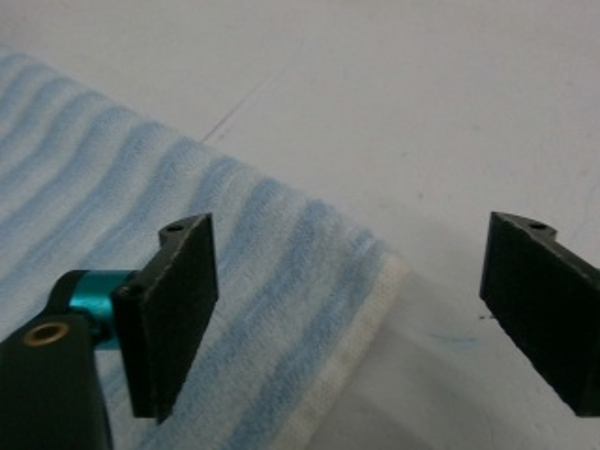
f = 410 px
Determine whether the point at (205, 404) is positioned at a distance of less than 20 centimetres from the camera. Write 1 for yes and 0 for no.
1
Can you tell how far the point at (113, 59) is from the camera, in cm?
20.2 centimetres
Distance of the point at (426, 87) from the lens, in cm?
16.8 centimetres
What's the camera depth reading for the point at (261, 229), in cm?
12.4 centimetres
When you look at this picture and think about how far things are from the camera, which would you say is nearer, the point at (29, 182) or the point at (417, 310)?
The point at (417, 310)
